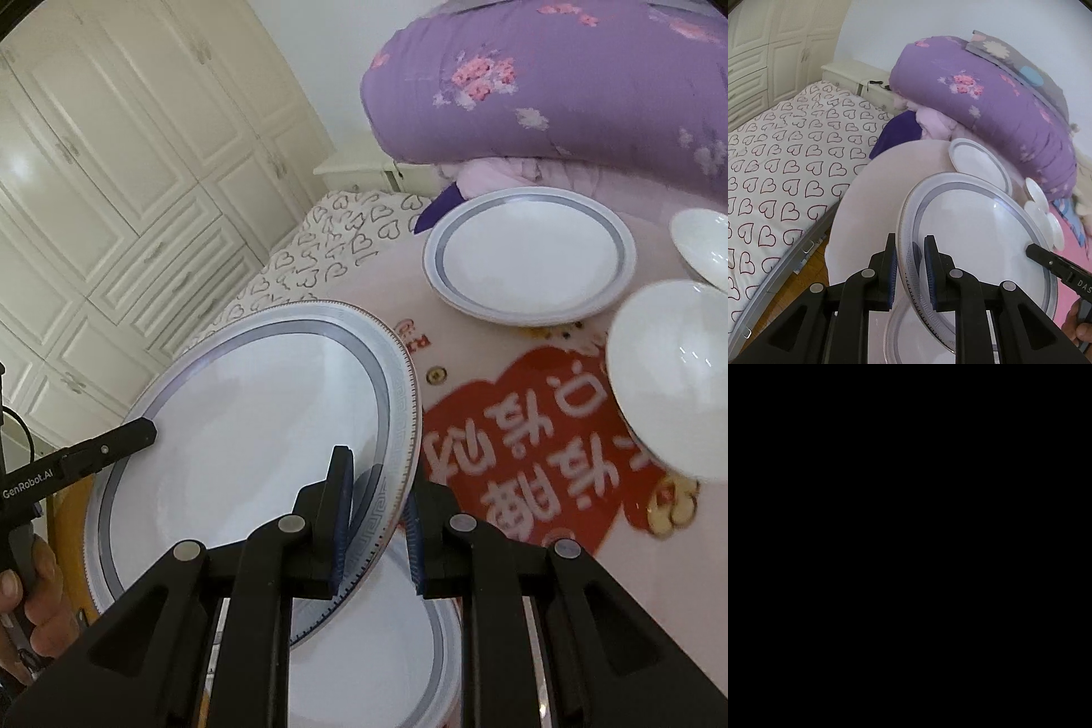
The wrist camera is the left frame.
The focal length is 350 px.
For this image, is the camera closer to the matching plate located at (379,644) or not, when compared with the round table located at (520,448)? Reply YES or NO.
YES.
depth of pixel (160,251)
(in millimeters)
Approximately 1292 mm.
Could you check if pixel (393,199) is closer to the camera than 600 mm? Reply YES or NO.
NO.
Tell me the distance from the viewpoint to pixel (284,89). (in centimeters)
Approximately 130.3 cm.
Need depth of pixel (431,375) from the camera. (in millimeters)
Approximately 250 mm.
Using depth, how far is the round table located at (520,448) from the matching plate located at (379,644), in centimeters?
Approximately 14.6 cm.
